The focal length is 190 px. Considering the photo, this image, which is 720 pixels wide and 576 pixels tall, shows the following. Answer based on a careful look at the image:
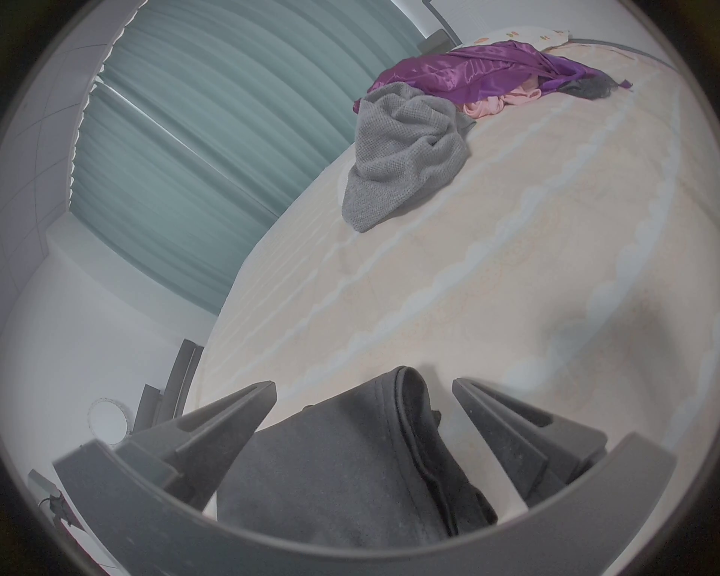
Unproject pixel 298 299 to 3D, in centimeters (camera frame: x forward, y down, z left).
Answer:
(27.1, 1.5, 8.7)

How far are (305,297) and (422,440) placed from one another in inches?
8.62

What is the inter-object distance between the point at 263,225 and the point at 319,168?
0.648 metres

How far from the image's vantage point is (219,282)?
179.5 cm

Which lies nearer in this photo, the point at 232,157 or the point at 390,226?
the point at 390,226

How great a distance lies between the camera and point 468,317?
103 mm

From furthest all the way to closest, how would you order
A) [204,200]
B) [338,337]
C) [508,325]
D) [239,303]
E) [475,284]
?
[204,200]
[239,303]
[338,337]
[475,284]
[508,325]

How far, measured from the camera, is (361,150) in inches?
7.73

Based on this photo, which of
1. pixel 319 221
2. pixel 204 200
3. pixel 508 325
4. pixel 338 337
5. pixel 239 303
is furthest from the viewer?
pixel 204 200

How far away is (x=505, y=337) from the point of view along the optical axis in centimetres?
8.4

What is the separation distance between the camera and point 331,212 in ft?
1.256

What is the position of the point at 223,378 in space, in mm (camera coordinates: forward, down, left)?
(353, 199, 301)

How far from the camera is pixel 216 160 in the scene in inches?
41.05

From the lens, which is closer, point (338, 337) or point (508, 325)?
point (508, 325)

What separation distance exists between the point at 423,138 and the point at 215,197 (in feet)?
5.600

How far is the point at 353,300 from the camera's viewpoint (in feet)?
0.599

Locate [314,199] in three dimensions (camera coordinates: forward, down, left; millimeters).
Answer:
(618, -302, 155)

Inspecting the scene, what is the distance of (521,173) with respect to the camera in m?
0.117

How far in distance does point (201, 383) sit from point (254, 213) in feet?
4.293

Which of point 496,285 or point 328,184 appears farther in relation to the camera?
point 328,184

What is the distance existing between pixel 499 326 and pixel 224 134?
5.536 feet

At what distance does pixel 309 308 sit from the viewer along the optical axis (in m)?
0.235

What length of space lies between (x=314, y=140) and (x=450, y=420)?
1508 mm
